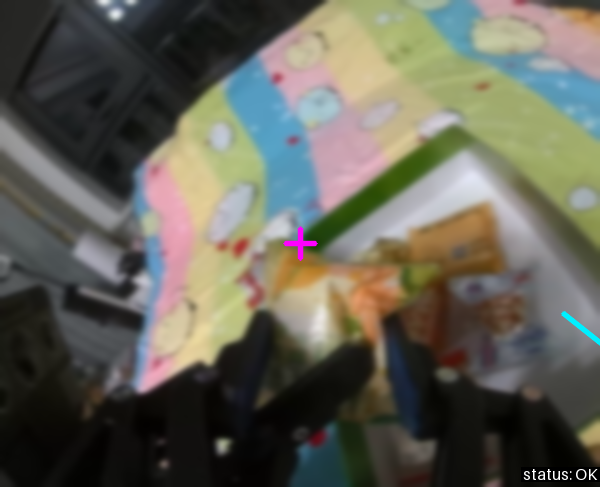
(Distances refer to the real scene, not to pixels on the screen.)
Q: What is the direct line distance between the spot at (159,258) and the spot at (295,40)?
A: 64.8 cm
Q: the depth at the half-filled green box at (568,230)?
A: 13.4 cm
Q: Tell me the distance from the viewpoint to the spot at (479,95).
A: 33.5 cm
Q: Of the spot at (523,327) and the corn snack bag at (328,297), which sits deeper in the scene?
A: the spot at (523,327)
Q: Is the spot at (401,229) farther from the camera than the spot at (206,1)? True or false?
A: false
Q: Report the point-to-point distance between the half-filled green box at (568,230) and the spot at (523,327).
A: 7.2 cm
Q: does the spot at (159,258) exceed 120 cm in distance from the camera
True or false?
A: false
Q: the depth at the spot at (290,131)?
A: 62.6 cm
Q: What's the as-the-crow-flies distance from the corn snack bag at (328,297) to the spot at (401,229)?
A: 23.2 cm
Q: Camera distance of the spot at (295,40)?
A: 56.7 cm
